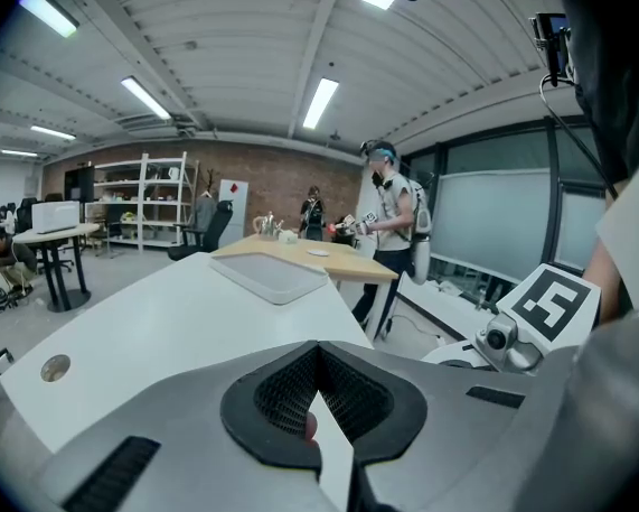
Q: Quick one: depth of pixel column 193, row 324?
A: About 0.264 m
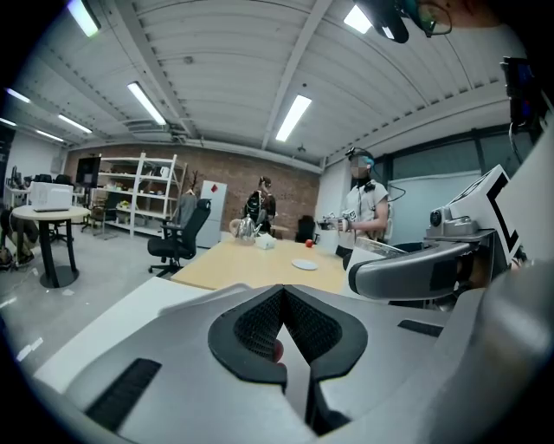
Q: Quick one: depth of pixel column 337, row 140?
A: About 2.562 m
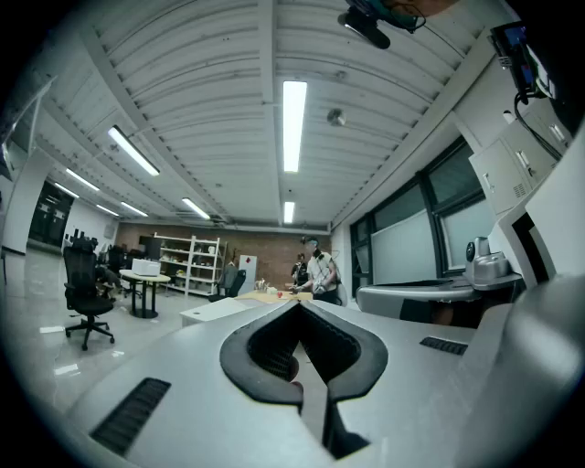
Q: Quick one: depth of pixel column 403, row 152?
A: About 1.526 m
